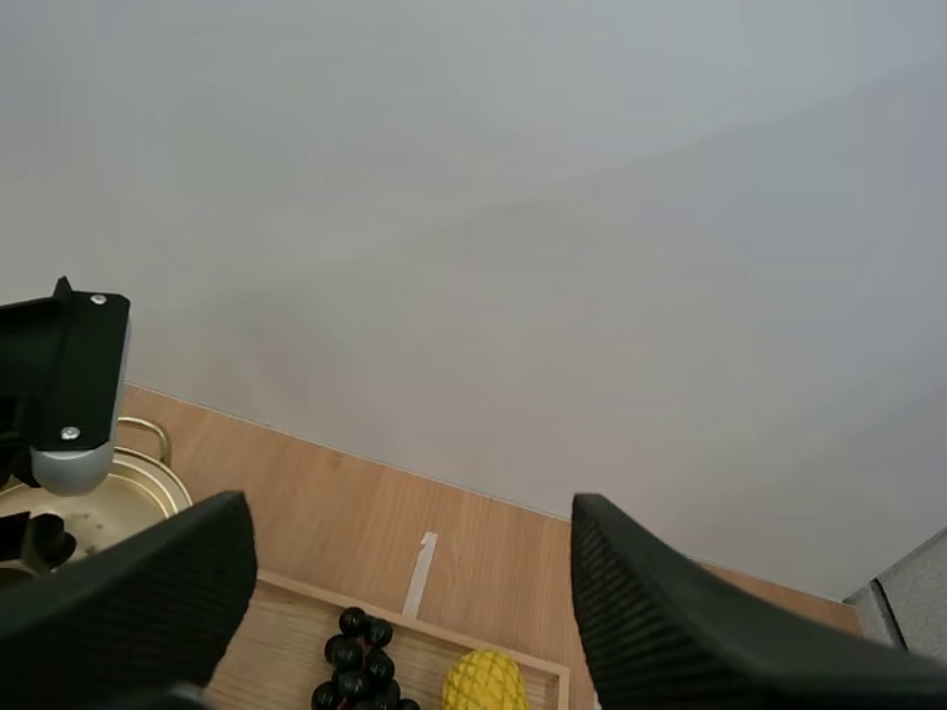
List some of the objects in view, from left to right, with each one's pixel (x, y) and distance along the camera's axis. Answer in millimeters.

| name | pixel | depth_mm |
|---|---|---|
| gold metal pot | [139, 491] | 411 |
| wooden tray | [275, 660] | 405 |

